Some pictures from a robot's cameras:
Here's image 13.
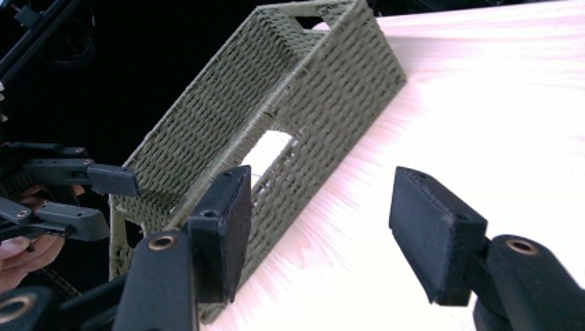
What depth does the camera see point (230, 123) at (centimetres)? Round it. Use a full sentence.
From the lens, point (230, 123) is about 53 centimeters away.
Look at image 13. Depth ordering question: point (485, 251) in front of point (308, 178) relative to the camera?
yes
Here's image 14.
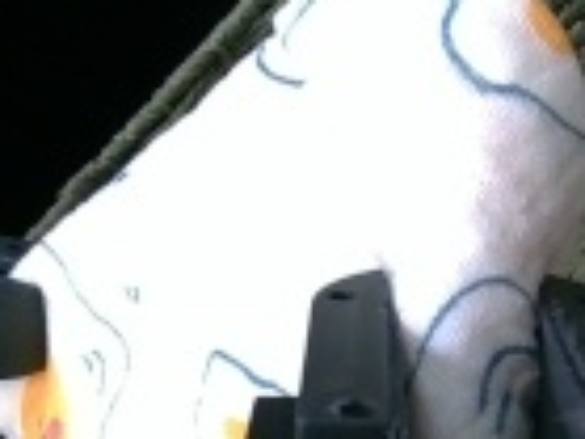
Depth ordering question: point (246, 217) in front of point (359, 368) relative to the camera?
no
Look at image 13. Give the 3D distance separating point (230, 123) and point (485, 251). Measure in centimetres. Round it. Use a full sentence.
The vector from point (230, 123) to point (485, 251) has a length of 50 centimeters.
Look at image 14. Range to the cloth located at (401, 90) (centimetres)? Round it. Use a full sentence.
The camera sees the cloth located at (401, 90) at a depth of 13 centimeters.
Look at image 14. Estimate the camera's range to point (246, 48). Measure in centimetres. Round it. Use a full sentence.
Point (246, 48) has a depth from the camera of 29 centimeters.
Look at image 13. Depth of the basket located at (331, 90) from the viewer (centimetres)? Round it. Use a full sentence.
Seen from the camera, the basket located at (331, 90) lies at a depth of 31 centimeters.
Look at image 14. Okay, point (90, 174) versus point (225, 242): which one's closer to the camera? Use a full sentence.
Looking at point (90, 174) and point (225, 242), the camera sits closer to point (225, 242).
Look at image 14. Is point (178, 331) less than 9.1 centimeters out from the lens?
no
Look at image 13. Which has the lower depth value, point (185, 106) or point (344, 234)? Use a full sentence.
Looking at point (185, 106) and point (344, 234), what sits nearer the lens is point (344, 234).
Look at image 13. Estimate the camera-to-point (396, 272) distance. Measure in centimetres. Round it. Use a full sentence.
The camera sees point (396, 272) at a depth of 25 centimeters.
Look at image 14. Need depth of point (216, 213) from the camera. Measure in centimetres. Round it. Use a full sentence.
In camera coordinates, point (216, 213) has a depth of 17 centimeters.
